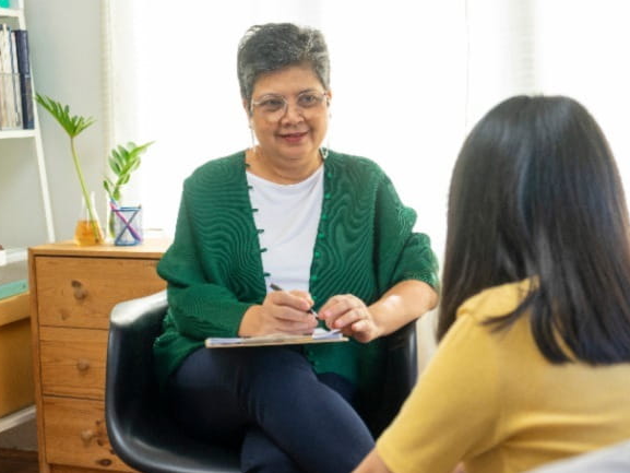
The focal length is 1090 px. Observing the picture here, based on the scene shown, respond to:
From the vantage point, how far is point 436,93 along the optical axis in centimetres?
265

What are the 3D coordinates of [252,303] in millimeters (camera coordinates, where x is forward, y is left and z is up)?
(2055, 118, -126)

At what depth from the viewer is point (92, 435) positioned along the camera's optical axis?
2.84 metres

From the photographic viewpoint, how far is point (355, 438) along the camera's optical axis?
5.58 feet

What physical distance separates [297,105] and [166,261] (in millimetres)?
389

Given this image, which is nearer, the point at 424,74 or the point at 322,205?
the point at 322,205

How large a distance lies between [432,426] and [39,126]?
2.35 meters

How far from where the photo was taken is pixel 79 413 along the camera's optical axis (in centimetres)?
285

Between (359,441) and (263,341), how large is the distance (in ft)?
0.72

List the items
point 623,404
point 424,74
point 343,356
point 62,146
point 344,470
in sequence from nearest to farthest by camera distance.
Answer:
point 623,404, point 344,470, point 343,356, point 424,74, point 62,146

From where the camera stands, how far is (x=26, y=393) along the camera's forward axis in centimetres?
306

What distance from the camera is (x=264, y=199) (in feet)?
6.96

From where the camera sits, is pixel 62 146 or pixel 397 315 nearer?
pixel 397 315

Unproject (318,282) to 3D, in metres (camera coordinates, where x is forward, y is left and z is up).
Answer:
(2.05, -0.01, -0.09)

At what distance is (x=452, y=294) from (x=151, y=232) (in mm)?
1850

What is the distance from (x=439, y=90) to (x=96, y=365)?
44.0 inches

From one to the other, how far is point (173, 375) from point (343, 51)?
107 centimetres

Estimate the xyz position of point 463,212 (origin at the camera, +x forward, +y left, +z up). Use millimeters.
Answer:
(1207, -165, 27)

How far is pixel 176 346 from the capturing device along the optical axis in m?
2.00

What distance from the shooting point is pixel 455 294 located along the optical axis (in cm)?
123

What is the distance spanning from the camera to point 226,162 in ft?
7.08

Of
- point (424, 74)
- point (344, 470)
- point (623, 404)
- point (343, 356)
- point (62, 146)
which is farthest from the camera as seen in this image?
point (62, 146)

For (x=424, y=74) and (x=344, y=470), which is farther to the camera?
(x=424, y=74)
